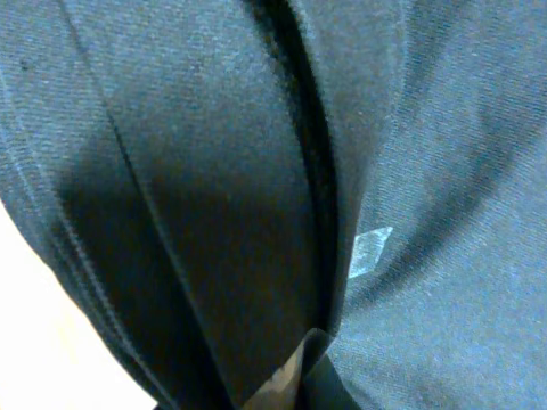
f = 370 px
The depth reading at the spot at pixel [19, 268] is 10cm.
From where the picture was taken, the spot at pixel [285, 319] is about 7cm away.
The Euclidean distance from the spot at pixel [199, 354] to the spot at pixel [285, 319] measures 2cm.
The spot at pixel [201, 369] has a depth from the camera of 7cm.
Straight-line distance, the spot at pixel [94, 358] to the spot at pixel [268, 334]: 7cm.
